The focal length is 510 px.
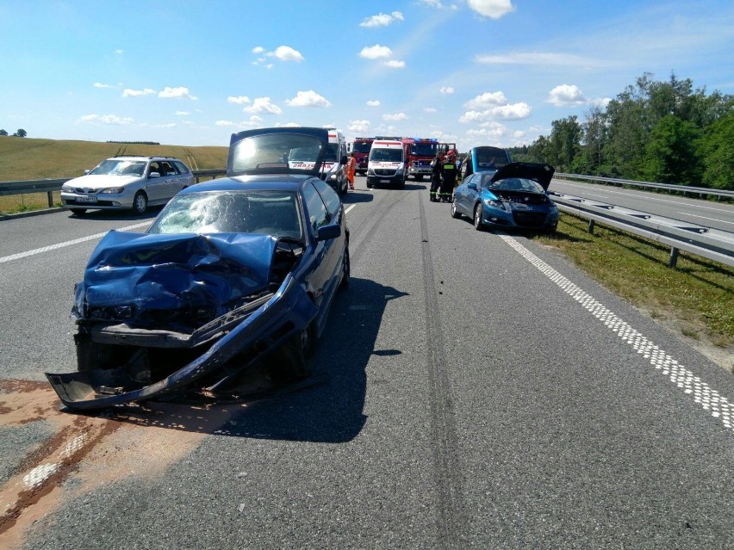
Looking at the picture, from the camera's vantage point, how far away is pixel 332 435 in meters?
3.54

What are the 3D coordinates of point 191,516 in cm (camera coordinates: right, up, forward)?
(-94, -129, 273)

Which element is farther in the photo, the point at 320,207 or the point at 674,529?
the point at 320,207

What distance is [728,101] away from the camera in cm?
6334

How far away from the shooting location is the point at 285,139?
38.3 feet

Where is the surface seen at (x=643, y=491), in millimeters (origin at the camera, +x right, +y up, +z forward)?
(1628, -1275, 3018)

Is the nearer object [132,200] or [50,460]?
[50,460]

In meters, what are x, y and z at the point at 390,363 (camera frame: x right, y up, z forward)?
(0.22, -0.83, 4.81)

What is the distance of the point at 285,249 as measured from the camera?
4832mm

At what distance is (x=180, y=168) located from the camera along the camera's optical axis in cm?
1848

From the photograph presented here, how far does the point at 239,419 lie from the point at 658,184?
129 feet

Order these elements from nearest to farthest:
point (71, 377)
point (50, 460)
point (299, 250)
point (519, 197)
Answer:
point (50, 460) → point (71, 377) → point (299, 250) → point (519, 197)

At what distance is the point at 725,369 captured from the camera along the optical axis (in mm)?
4934

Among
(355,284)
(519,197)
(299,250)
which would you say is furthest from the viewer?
(519,197)

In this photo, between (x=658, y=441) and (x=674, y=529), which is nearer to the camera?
(x=674, y=529)

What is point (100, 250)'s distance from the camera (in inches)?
165

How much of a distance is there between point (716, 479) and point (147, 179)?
53.3ft

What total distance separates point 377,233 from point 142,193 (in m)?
7.89

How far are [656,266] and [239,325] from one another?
9.00 meters

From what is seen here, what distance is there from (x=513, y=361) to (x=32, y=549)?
3921mm

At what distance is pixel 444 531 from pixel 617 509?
1.02 m

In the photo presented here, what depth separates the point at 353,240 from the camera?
11781 mm

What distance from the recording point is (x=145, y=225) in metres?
13.6
